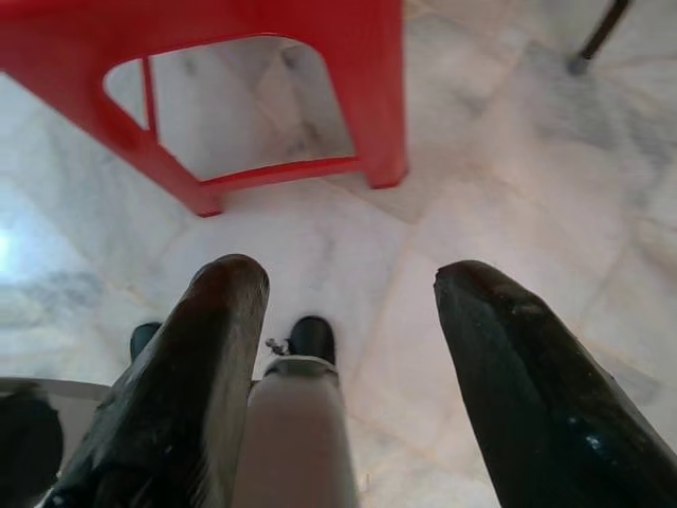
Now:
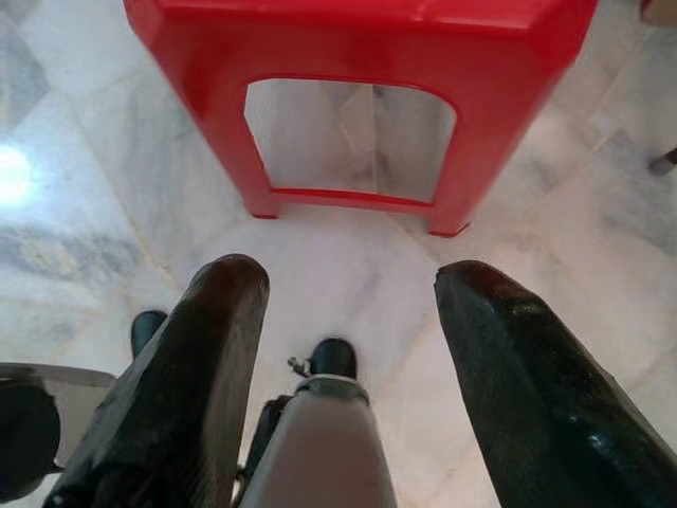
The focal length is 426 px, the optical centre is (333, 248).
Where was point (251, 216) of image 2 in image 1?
[197, 217]
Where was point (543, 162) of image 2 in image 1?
[466, 91]
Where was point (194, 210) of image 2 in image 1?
[140, 225]
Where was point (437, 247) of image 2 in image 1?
[384, 199]
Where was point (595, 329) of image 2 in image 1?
[554, 239]
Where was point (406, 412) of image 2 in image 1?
[394, 365]
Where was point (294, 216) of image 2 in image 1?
[239, 206]
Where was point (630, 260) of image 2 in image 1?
[572, 164]
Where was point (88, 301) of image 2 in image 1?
[62, 340]
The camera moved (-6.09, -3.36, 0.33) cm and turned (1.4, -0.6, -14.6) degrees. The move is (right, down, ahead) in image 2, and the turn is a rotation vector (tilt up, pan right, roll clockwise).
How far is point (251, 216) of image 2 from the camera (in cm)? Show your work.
Same point in image 1: (197, 217)
Lens distortion: small
Without the rotation = (197, 217) rotated by (-1.4, 0.6, 14.6) degrees = (213, 195)
Parallax in x = 213 − 251 = -38 px
Pixels from centre = 213 − 333 = -120 px
Depth = (focal length × move right − pixels from centre × move ahead) ÷ parallax = (426 × (-6.09) − (-120) × 0.33) ÷ (-38) = (-2594.34 − (-39.6)) ÷ (-38) = -2554.74 ÷ (-38) = 67.2 cm
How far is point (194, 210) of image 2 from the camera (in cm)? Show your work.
Same point in image 1: (140, 225)
Lens distortion: small
Without the rotation = (140, 225) rotated by (-1.4, 0.6, 14.6) degrees = (156, 188)
Parallax in x = 156 − 194 = -38 px
Pixels from centre = 156 − 333 = -177 px
Depth = (focal length × move right − pixels from centre × move ahead) ÷ parallax = (426 × (-6.09) − (-177) × 0.33) ÷ (-38) = (-2594.34 − (-58.41)) ÷ (-38) = -2535.93 ÷ (-38) = 66.7 cm
